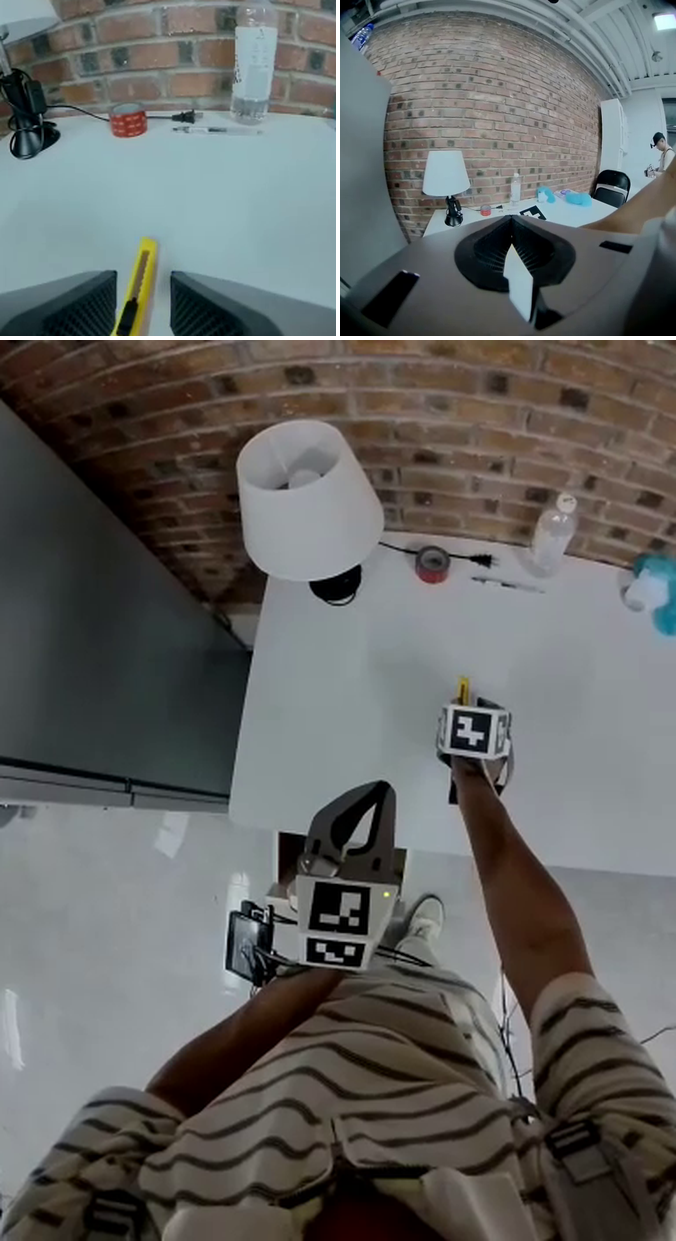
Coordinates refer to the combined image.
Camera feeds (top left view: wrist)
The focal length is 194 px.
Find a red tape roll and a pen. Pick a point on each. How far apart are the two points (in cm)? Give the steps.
Red tape roll: at (128, 121), depth ≈ 30.0 cm
Pen: at (203, 129), depth ≈ 30.0 cm
Offset across the image ≈ 12.1 cm
Depth offset = 30.0 - 30.0 = 0.0 cm
Straight-line distance = √(offset across the image² + depth offset²) = √(12.1² + 0.0²) = 12.1 cm
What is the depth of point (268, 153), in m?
0.243
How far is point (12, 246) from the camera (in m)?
0.176
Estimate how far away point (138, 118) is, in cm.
30.3
